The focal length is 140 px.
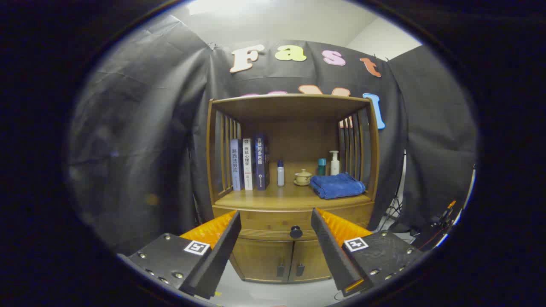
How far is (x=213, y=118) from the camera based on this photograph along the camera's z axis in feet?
1.35

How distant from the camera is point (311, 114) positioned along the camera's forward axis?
57.6cm

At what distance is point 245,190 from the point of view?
1.859 ft

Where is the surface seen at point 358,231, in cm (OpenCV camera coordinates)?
(6.5, 6.6, 8.3)

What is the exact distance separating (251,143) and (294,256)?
55.3 cm

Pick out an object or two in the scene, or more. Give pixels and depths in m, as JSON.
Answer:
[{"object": "blue cap", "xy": [280, 163], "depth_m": 0.652}, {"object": "folded blue towel", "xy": [337, 186], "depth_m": 0.443}, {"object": "wooden cabinet", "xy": [291, 187], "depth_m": 0.613}, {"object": "white pump bottle", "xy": [335, 163], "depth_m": 0.636}]

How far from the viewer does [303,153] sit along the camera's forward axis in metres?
0.73

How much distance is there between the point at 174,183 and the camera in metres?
0.60

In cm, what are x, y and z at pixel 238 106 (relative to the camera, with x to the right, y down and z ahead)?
(-13.3, -21.3, 44.7)

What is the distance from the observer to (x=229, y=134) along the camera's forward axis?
1.838ft

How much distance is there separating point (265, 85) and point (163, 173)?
84.6 centimetres

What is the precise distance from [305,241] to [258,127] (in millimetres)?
655

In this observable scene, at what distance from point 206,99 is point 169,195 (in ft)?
2.33

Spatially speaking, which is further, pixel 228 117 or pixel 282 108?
pixel 228 117

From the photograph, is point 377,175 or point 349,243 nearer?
point 349,243

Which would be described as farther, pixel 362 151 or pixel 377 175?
pixel 362 151

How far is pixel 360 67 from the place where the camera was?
722mm

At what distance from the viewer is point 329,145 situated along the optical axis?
0.72 m
